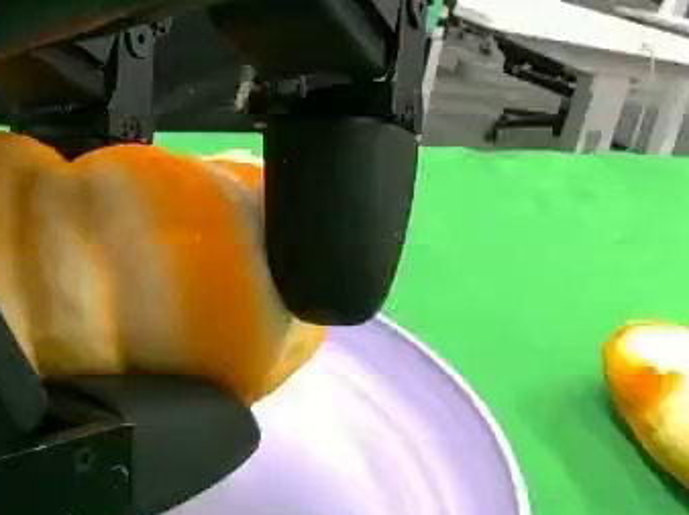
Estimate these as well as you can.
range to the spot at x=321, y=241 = 4.7in
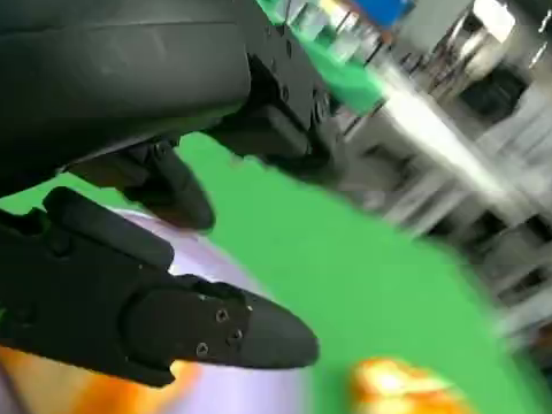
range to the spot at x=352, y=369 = 15.2in
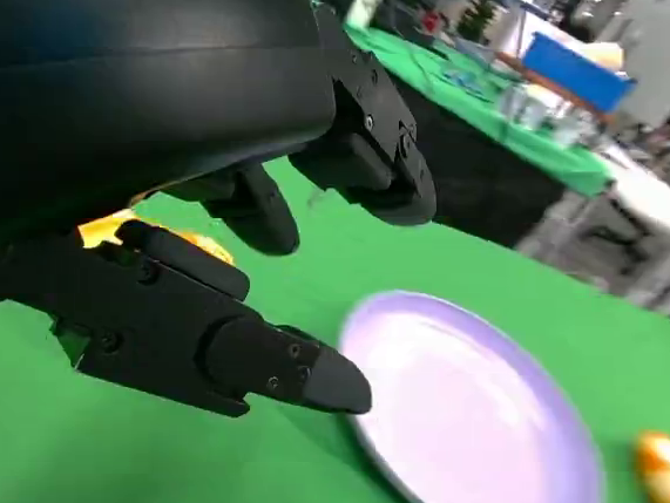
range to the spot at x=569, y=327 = 20.0in
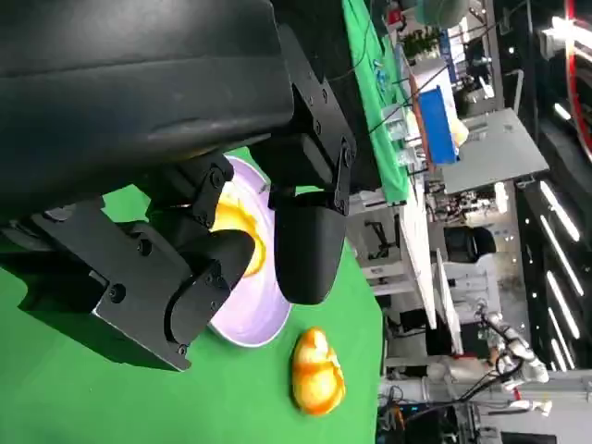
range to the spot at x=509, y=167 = 55.1in
